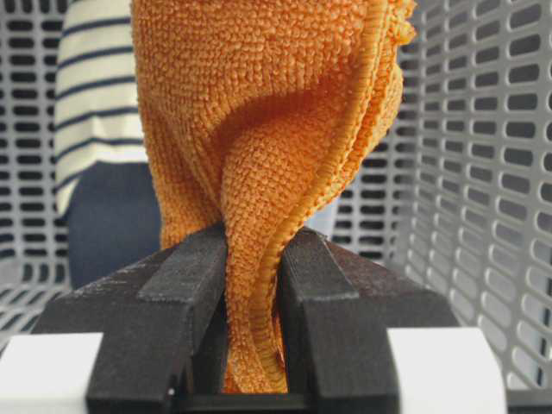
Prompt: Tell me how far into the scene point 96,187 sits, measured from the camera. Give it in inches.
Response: Estimated at 13.4in.

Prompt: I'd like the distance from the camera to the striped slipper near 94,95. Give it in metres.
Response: Somewhere near 0.335m.

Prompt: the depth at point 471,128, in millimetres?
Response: 356mm from the camera.

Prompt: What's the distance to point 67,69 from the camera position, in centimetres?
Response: About 34.1cm.

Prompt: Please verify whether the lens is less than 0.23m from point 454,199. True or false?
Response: False.

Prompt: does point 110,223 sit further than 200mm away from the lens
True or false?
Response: True.

